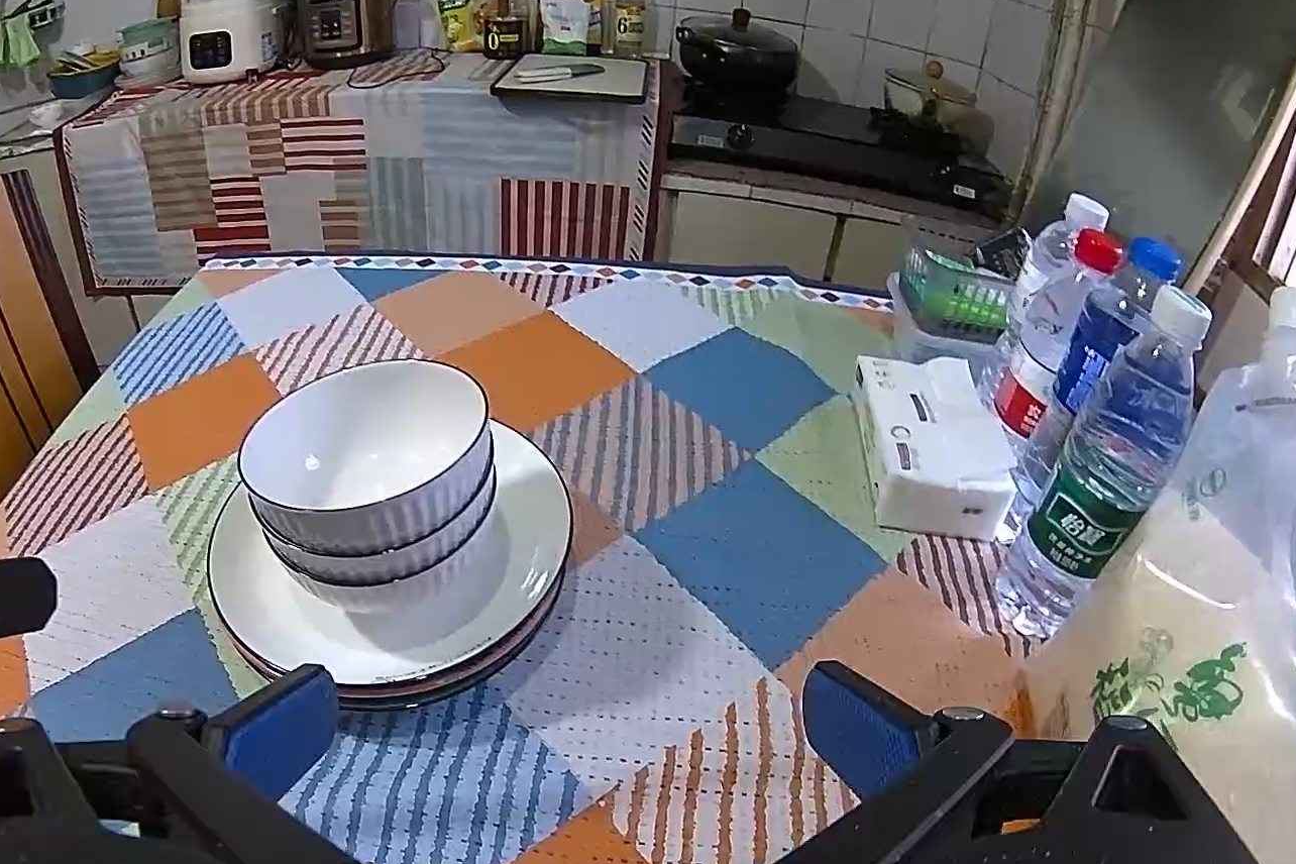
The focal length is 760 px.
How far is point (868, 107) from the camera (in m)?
1.518
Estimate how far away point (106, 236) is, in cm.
147.2
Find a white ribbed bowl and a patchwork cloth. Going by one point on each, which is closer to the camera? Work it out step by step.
White ribbed bowl: at (374, 454), depth: about 34.3 cm
Patchwork cloth: at (403, 153), depth: about 132.8 cm
Depths: 34.3 < 132.8
Closer to the camera: white ribbed bowl
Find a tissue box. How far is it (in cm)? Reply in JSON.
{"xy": [941, 459], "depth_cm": 44.3}
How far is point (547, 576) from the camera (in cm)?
38.4
